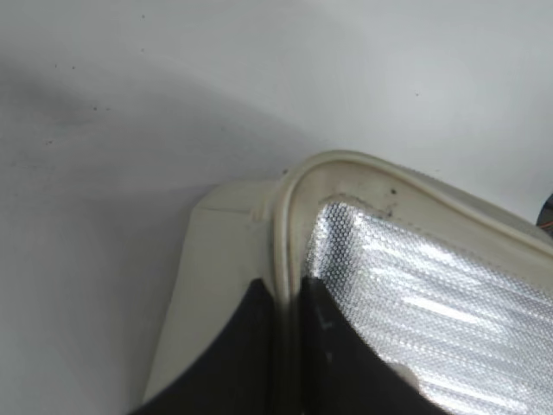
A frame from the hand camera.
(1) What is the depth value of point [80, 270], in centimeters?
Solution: 24.0
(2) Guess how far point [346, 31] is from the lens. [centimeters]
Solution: 28.2
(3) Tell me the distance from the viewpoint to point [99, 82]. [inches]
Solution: 9.4
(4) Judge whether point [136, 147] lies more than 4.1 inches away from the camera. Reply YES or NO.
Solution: YES
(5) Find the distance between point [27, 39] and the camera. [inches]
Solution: 8.9
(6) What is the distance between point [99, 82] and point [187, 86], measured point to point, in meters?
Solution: 0.048
